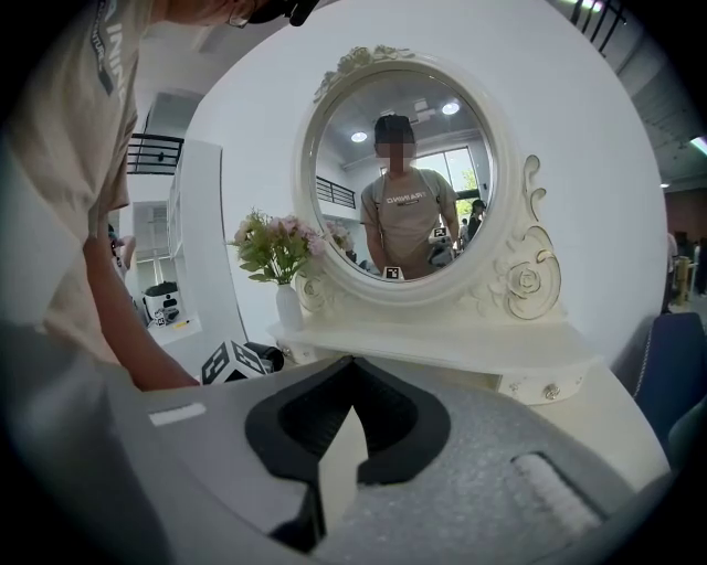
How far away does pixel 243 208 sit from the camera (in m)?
0.664

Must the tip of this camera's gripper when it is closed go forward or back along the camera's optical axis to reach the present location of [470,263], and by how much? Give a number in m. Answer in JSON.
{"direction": "forward", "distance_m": 0.168}

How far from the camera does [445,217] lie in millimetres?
313

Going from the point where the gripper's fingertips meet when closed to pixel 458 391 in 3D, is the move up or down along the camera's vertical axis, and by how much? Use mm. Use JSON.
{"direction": "down", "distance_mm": 156}

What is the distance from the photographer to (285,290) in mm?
412

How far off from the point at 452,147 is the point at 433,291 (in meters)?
0.312

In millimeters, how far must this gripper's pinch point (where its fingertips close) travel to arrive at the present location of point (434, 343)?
250

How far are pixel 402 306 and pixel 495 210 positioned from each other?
0.858 ft

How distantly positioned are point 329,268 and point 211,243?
86.1 centimetres

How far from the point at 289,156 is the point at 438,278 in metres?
0.560

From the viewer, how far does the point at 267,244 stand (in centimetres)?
37.2

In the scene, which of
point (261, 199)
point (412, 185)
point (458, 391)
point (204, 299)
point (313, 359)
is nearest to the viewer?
point (458, 391)

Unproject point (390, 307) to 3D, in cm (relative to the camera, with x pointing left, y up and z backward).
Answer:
(-8.4, -6.4, -37.4)

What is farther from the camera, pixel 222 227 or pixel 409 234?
pixel 222 227

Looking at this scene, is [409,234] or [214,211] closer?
[409,234]

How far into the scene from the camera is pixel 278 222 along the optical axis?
13.80 inches

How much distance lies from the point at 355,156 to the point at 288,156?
0.241 m

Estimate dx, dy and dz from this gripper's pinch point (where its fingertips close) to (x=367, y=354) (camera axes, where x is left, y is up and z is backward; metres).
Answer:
(-0.033, -0.089, -0.192)

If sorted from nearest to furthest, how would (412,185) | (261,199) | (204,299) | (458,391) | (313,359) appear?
(458,391)
(412,185)
(313,359)
(261,199)
(204,299)

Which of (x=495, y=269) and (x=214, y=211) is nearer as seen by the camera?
(x=495, y=269)

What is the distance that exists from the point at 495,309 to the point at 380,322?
0.252 m

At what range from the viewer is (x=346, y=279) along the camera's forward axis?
1.337 feet

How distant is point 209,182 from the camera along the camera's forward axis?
73.4 centimetres

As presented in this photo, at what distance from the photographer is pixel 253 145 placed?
560mm

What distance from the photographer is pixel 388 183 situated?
0.356 m

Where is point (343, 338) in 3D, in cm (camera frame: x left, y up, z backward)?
(2.4, -13.2, -36.4)

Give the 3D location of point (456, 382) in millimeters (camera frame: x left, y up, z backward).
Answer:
(-202, -202, -267)
